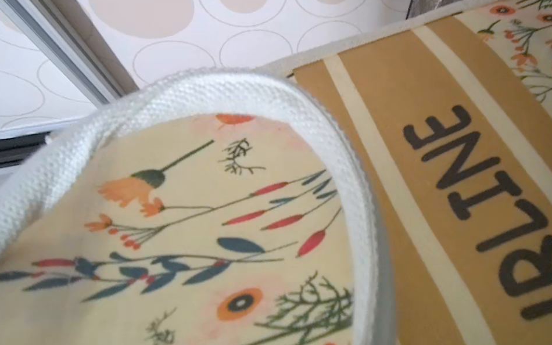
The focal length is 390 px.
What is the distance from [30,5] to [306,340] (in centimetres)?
45.3

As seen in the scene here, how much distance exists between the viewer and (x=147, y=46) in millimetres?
570

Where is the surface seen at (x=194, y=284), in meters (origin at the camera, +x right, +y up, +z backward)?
(-0.027, -0.038, -0.151)

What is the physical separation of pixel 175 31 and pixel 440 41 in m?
0.431

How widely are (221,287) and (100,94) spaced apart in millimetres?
504

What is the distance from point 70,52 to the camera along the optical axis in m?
0.512

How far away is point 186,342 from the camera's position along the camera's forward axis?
140 mm

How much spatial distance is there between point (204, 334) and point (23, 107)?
615 mm

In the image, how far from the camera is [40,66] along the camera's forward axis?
58.1 centimetres

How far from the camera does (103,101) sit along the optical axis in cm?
59.6

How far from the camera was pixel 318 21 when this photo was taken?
0.559 m

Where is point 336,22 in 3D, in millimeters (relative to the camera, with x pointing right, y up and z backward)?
(92, 202, -564)

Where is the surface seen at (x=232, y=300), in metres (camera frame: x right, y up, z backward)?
(-0.013, -0.041, -0.140)

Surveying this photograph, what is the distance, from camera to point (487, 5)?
0.207 metres

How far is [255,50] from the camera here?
599mm

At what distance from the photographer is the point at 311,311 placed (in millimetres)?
124
